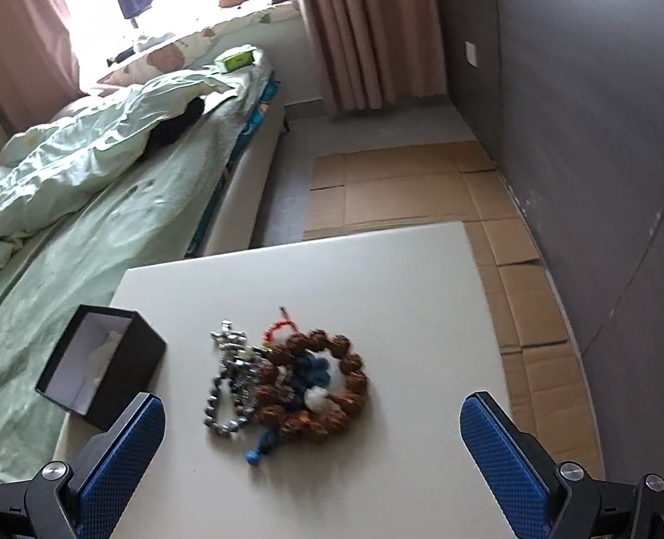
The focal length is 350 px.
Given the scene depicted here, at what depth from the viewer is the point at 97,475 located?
0.190 ft

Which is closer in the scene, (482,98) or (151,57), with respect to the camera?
(482,98)

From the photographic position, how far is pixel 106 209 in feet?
2.011

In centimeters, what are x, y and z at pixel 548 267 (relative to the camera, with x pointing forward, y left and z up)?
(81.4, -57.8, 1.5)

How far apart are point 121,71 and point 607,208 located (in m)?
2.159

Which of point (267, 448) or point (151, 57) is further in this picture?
point (151, 57)

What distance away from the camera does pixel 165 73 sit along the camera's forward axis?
1506mm

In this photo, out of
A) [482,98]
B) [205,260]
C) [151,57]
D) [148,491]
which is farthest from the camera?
[151,57]

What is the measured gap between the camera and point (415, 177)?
3.932 ft

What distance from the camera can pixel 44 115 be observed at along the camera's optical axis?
1.480 meters

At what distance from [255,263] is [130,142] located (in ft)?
1.890

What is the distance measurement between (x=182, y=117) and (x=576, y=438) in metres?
1.159

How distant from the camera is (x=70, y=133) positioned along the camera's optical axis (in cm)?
97.5

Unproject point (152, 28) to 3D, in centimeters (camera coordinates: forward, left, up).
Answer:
(168.4, 112.4, 160.6)

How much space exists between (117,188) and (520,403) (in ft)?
3.213

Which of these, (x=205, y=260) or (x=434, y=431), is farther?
(x=205, y=260)

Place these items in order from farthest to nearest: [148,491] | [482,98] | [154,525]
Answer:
[482,98] > [148,491] > [154,525]

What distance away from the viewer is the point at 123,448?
0.232 feet

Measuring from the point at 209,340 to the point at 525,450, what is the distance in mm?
312

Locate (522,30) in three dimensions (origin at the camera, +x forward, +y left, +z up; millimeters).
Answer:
(641, -486, 609)

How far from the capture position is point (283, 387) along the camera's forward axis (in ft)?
0.847

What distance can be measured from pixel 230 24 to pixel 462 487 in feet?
6.119

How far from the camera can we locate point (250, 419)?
0.260 meters
